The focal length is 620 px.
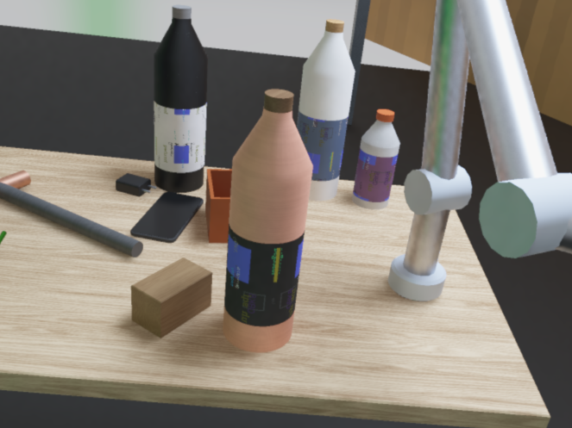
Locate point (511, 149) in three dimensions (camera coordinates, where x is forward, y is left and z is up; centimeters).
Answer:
(51.1, -18.8, 5.4)

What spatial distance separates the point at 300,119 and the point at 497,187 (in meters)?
0.62

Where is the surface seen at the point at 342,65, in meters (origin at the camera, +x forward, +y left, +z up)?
(1.017, -0.092, 0.246)

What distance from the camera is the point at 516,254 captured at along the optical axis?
47.6cm

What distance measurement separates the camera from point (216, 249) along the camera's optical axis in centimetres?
94.7

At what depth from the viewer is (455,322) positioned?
840mm

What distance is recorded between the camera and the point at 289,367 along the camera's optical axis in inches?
28.86

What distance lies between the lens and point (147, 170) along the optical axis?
116.6cm

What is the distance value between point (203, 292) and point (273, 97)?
11.40 inches

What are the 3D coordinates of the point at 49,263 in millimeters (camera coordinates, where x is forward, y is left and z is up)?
(873, 330, -70)

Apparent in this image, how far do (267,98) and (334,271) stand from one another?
36.6 cm

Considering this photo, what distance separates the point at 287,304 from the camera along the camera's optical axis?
0.73 m

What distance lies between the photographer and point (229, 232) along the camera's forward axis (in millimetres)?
705

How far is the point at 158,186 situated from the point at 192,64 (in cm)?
23.6

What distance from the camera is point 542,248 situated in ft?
1.54

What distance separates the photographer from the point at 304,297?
0.86m

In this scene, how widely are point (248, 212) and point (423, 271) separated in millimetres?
319

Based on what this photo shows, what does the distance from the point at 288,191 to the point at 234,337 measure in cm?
21.1
